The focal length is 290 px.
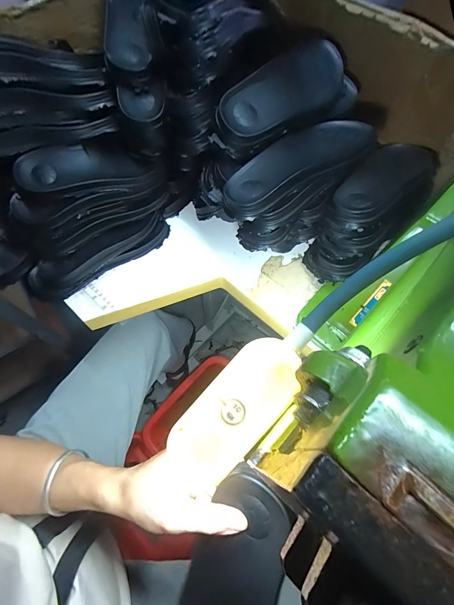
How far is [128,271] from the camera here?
0.50 m

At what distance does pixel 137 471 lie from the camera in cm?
26.3

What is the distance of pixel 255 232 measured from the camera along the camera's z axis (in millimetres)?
394

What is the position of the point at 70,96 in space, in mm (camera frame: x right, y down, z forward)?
(-223, -293, 419)

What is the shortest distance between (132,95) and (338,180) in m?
0.32

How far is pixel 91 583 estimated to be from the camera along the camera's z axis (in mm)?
328

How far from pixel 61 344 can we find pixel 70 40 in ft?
2.77

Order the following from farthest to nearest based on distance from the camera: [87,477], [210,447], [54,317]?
[54,317], [87,477], [210,447]

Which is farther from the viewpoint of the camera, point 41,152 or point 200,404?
point 41,152

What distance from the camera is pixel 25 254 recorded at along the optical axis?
0.46m

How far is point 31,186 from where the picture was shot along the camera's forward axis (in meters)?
0.41

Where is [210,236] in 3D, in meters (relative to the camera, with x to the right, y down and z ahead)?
(-0.029, -0.113, 0.509)

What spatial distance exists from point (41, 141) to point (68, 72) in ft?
0.34

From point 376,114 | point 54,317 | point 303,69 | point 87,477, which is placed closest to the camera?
point 87,477

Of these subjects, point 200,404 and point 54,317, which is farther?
point 54,317

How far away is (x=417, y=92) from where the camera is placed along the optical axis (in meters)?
0.46

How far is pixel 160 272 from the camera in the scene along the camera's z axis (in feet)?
1.71

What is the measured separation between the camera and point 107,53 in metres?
0.40

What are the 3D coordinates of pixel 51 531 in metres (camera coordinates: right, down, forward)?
(-0.201, 0.263, 0.338)

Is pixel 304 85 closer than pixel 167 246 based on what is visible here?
Yes

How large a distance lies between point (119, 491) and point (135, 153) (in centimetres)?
44.7

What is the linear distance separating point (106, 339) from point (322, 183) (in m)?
0.47
